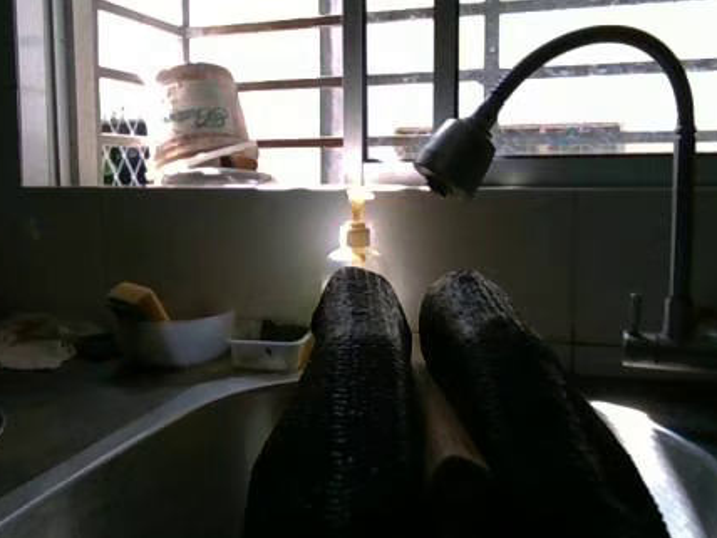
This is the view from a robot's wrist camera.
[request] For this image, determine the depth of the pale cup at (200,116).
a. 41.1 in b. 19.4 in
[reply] a
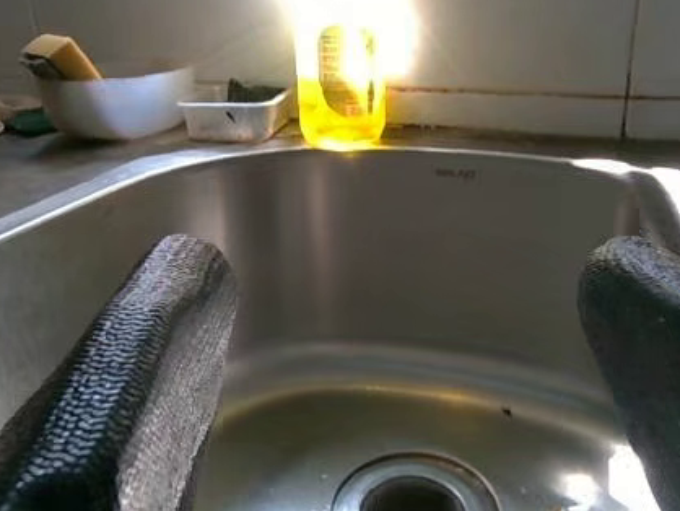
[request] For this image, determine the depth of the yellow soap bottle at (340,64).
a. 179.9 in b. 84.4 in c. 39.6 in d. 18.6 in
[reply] d
